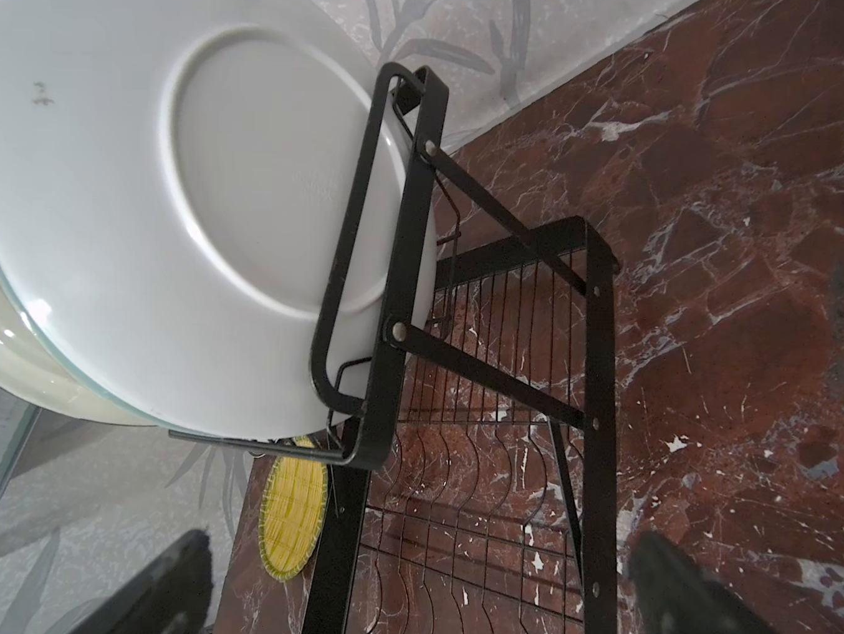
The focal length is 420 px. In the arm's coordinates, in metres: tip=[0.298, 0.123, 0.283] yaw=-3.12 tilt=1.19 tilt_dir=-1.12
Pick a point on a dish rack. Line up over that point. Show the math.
Dish rack: pixel (466, 551)
Spot straight below the gripper: (740, 573)
Gap right in the image ≈ -0.217 m
Gap up in the image ≈ 0.018 m
Image right, in the arm's axes = (cos(yaw), sin(yaw)) = (cos(-3.12), sin(-3.12)) = (-1.000, -0.022)
Image up, in the arm's axes = (-sin(yaw), cos(yaw)) = (0.022, -1.000)
Move = gap right · image right + gap up · image up = -0.217 · (-1.000, -0.022) + 0.018 · (0.022, -1.000) = (0.217, -0.013) m
New position = tip + move = (0.298, 0.123) + (0.217, -0.013) = (0.515, 0.110) m
Length of the move = √(0.217² + (-0.013)²) = 0.217 m
Lined up before the move (within 0.02 m)? 0.217 ≥ 0.02, so no
